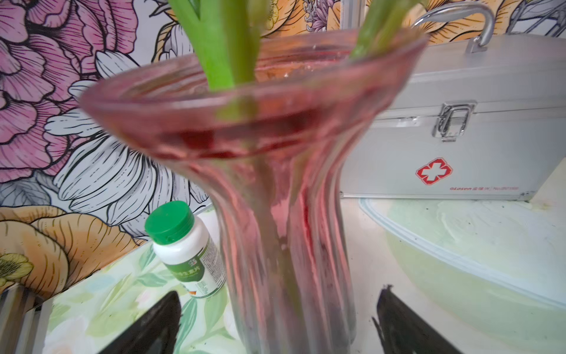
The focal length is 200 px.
(1) Toward which side of the frame must the metal case at (460, 138) be moved to get to the green-capped bottle at (184, 245)? Say left or right.
Solution: left
(2) Tell me whether the green-capped bottle at (184, 245) needs to go down or up in the image to reach the metal case at (460, 138).
Solution: up
